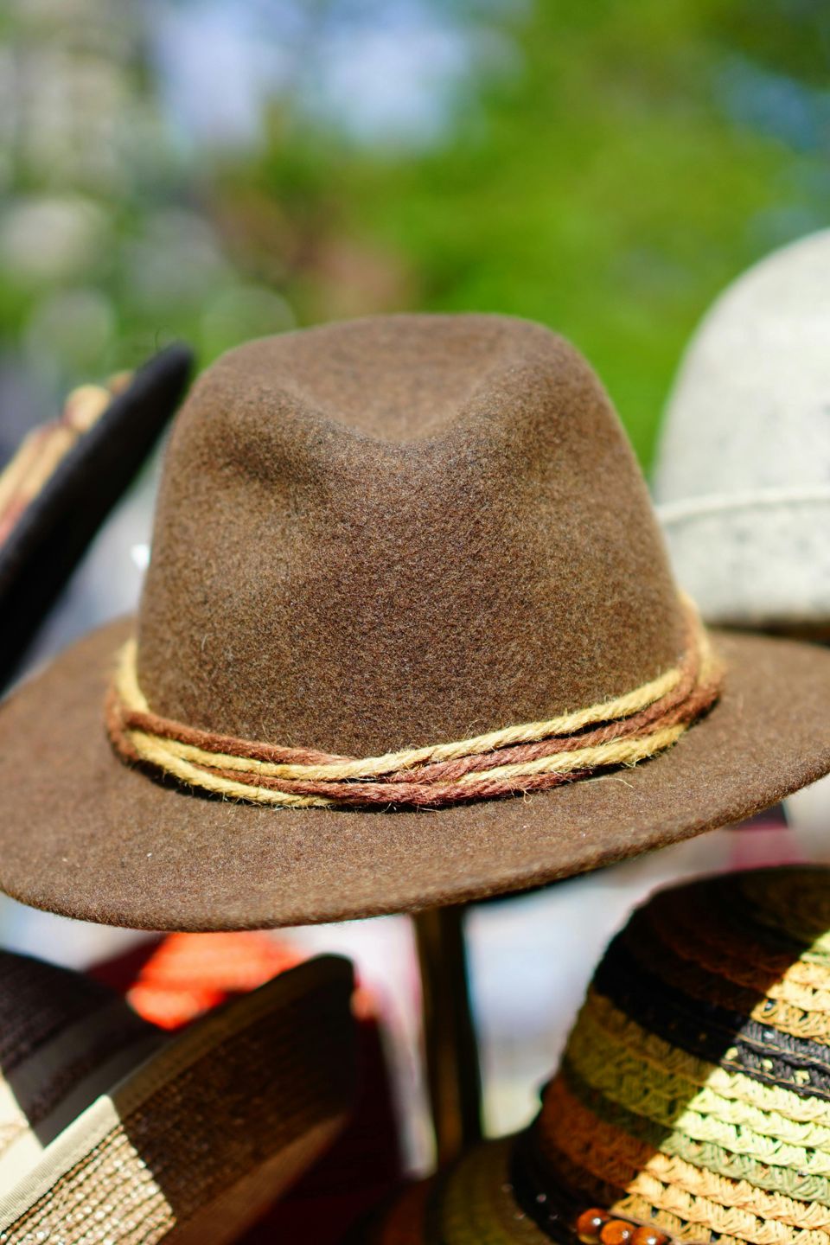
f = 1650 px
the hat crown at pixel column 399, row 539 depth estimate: 19.3 in
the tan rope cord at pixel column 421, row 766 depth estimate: 19.3 in
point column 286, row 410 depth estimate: 20.4 in
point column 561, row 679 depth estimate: 19.8 in
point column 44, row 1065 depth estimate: 21.0 in
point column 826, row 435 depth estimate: 24.7 in
